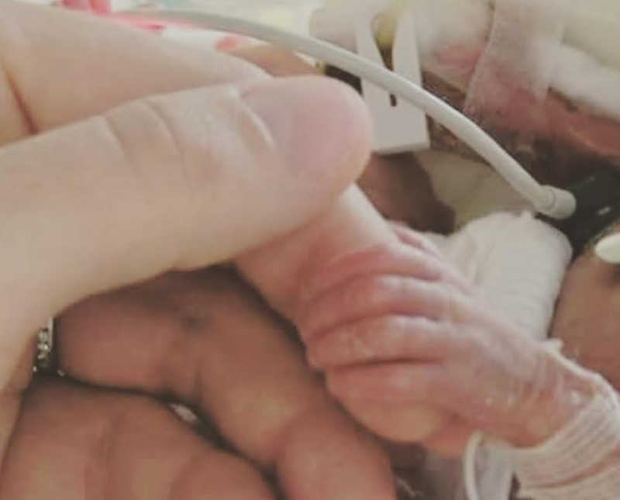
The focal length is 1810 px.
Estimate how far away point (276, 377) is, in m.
0.17
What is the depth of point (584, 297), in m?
0.24
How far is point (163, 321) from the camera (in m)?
0.17
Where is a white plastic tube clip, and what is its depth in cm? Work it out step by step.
Pixel: (390, 106)
Edges: (377, 13), (402, 151)
Size in the image = sqrt((402 - 377)^2 + (151 - 13)^2) = 140 px
Physical size: about 2.1 cm
Depth = focal length * physical size / size in the image = 1810 * 2.1 / 140 = 27.1 cm
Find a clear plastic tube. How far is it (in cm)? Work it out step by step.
Pixel: (397, 87)
Edges: (125, 13), (574, 199)
Size in the image = sqrt((574 - 125)^2 + (199 - 13)^2) = 486 px
Physical size: about 6.8 cm
Depth = focal length * physical size / size in the image = 1810 * 6.8 / 486 = 25.3 cm
